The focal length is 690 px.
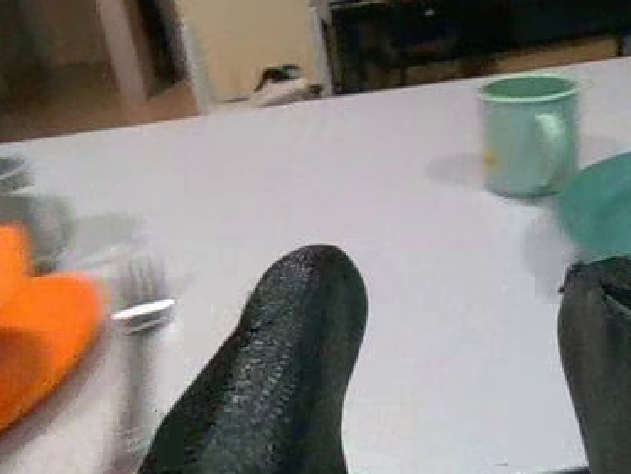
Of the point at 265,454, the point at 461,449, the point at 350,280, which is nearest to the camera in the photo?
the point at 265,454

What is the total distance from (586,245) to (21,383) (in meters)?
0.304

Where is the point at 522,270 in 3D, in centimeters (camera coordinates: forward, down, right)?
(40.2, 2.1, 12.4)

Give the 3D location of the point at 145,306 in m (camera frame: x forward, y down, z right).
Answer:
(0.423, 0.041, -0.098)

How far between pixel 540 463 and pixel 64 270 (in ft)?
1.206

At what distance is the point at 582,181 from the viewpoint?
0.437 metres

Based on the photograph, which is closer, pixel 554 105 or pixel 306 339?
pixel 306 339

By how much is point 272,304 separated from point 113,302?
15.44 inches

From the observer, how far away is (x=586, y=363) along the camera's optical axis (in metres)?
0.081

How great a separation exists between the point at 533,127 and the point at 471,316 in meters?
0.179

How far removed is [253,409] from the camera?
0.065 meters

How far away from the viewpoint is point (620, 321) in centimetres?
7.3

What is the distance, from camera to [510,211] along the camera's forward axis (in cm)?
47.7

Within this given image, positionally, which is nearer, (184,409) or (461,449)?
(184,409)

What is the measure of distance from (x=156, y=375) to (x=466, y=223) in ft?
0.745

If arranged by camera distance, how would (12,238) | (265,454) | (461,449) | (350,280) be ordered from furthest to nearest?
(12,238) → (461,449) → (350,280) → (265,454)

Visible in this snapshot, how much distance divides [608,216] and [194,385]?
39.9 centimetres

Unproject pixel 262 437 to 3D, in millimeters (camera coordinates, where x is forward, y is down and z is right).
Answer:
(63, 18, -5)

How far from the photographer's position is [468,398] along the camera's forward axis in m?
0.312

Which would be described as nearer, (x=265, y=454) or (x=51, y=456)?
(x=265, y=454)

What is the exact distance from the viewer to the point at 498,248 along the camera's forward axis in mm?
431

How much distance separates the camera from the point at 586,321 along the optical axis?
0.082 metres

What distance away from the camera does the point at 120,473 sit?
1.013ft
